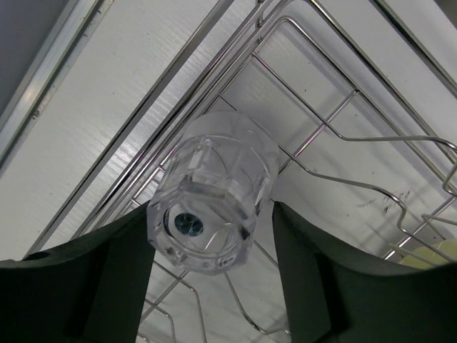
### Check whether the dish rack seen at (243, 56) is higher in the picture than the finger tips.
Yes.

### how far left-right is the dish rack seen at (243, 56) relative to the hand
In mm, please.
The left-right offset of the dish rack seen at (243, 56) with respect to the end effector is 16 mm to the right.

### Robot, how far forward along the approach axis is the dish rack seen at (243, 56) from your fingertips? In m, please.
Projected onto the approach axis, the distance from the fingertips to the dish rack seen at (243, 56) comes to 0.096 m.

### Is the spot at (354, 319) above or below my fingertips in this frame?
In the frame, the spot at (354, 319) is below the fingertips.

